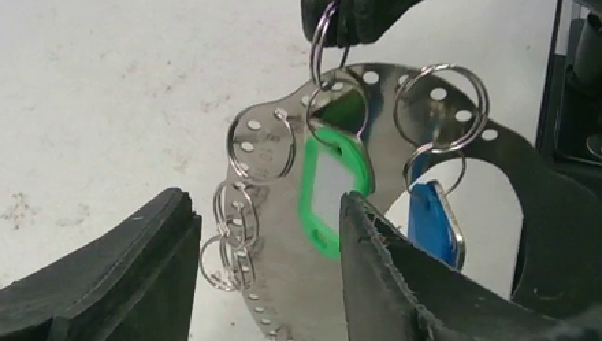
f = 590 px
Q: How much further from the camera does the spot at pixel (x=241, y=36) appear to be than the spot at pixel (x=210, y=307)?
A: The spot at pixel (x=241, y=36) is farther by 0.217 meters.
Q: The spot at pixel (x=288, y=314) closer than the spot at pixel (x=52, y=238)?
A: Yes.
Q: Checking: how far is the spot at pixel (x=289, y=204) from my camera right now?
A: 0.176 meters or so.
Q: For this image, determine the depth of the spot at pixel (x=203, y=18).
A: The spot at pixel (x=203, y=18) sits about 0.623 meters away.
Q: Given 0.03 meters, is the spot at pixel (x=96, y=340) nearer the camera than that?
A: No.
